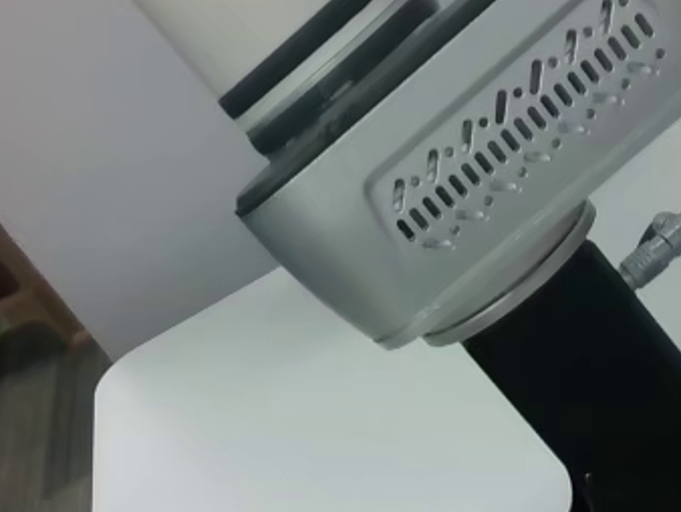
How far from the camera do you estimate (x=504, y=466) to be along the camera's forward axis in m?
0.49

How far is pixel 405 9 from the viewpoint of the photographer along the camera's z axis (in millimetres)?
256

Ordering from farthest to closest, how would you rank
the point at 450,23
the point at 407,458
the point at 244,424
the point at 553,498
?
1. the point at 244,424
2. the point at 407,458
3. the point at 553,498
4. the point at 450,23

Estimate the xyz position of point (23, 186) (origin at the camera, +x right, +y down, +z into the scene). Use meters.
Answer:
(-0.184, -0.040, 0.732)

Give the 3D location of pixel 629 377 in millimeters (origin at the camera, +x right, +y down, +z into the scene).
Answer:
(69, 29, 287)

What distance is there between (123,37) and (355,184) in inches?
18.86

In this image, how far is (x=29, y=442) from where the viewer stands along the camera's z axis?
7.639 feet

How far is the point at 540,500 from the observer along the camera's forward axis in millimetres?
461

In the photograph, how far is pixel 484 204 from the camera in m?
0.25

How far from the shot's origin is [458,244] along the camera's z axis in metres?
0.25

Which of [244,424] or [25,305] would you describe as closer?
[244,424]

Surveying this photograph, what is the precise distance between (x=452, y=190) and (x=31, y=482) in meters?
2.09

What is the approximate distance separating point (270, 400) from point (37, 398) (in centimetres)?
194.2

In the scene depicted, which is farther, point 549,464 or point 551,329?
point 549,464

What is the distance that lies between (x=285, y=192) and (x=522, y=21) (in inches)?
2.22

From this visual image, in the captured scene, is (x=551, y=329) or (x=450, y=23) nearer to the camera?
(x=450, y=23)

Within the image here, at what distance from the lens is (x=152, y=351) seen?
72.2 cm

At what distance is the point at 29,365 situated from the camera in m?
2.60

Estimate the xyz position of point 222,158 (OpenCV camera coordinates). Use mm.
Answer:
(-70, -58, 736)

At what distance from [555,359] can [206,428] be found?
0.37 m

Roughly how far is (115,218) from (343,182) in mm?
524

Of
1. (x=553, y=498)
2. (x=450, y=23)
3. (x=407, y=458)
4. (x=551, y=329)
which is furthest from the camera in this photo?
(x=407, y=458)

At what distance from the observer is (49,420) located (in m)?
2.37
